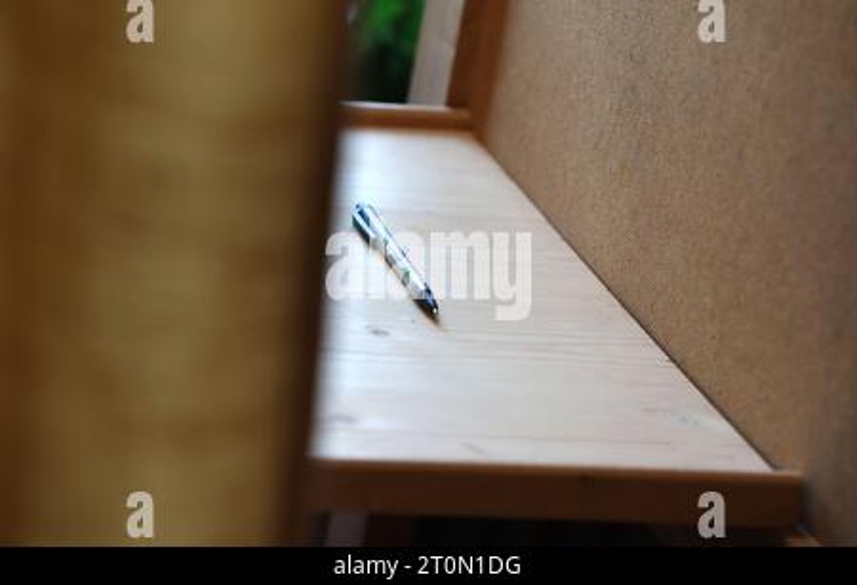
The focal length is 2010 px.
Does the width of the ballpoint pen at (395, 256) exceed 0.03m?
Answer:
No
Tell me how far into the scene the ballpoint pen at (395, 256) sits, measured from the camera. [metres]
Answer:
1.44m
